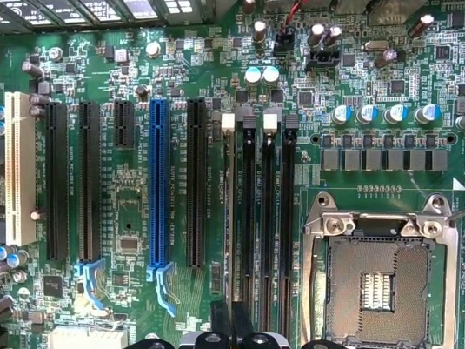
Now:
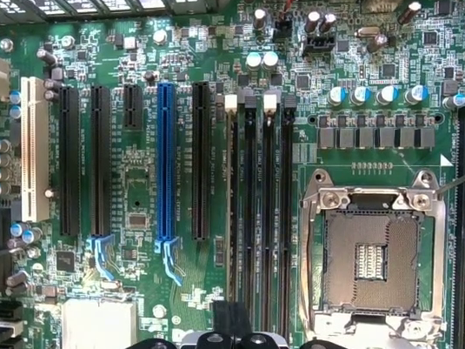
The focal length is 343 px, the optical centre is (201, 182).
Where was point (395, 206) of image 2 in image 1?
[403, 233]
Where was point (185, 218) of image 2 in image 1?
[179, 242]
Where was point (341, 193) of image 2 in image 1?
[345, 218]
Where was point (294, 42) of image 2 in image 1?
[296, 55]
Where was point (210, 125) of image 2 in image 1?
[206, 144]
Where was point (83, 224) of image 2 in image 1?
[71, 248]
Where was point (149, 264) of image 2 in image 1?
[142, 290]
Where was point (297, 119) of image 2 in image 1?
[299, 139]
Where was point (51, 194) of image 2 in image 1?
[37, 216]
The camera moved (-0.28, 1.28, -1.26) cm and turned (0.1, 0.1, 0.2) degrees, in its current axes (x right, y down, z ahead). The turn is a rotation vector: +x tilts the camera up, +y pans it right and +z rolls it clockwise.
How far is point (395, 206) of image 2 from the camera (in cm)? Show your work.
In image 1: (403, 233)
Lens distortion: small
Without the rotation = (403, 233) rotated by (-0.1, -0.1, -0.2) degrees = (402, 233)
Parallax in y = 233 - 206 = 27 px
Pixels from centre = 233 - 182 = 51 px
Depth = (focal length * move down - pixels from centre * move ahead) / parallax = (343 * 1.28 - 51 * (-1.26)) / 27 = (439.04 - (-64.26)) / 27 = 503.3 / 27 = 18.6 cm
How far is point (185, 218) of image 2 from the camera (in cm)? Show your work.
In image 1: (179, 242)
Lens distortion: small
Without the rotation = (179, 242) rotated by (-0.1, -0.1, -0.2) degrees = (179, 243)
Parallax in y = 243 - 218 = 25 px
Pixels from centre = 243 - 182 = 61 px
Depth = (focal length * move down - pixels from centre * move ahead) / parallax = (343 * 1.28 - 61 * (-1.26)) / 25 = (439.04 - (-76.86)) / 25 = 515.9 / 25 = 20.6 cm
